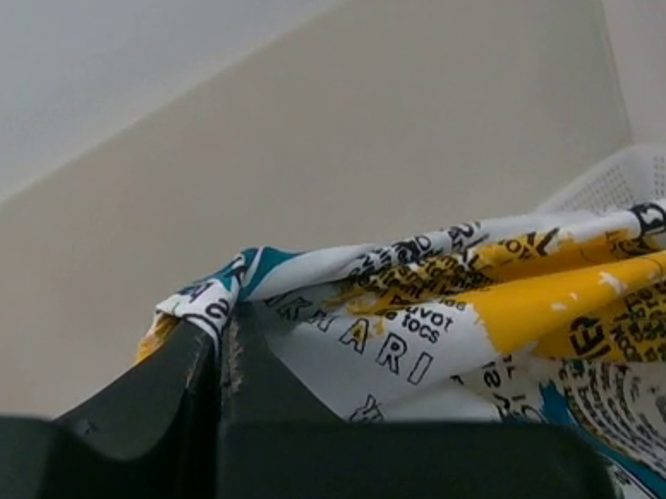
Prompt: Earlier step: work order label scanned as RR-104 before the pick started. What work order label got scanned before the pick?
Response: The work order label was RR-104.

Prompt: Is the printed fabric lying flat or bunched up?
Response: It's bunched up, with loose folds running away from the gripper.

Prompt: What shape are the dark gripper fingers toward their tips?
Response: They taper to a narrower end at the tips.

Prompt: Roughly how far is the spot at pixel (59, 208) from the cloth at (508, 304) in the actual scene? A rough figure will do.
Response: About 657 mm apart.

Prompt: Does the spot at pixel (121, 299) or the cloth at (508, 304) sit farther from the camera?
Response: Farther: the spot at pixel (121, 299)

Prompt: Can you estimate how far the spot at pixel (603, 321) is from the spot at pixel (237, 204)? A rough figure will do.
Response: Straight line: 680 mm.

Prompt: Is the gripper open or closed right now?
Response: The gripper is closed, with its fingers pinching the printed fabric.

